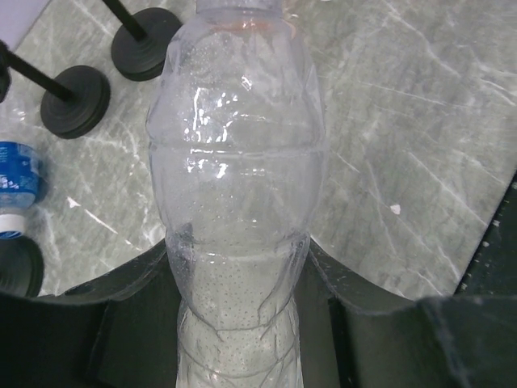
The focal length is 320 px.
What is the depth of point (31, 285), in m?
0.38
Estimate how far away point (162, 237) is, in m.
0.36
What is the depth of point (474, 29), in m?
0.32
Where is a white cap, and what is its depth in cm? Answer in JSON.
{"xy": [13, 225], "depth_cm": 37.6}
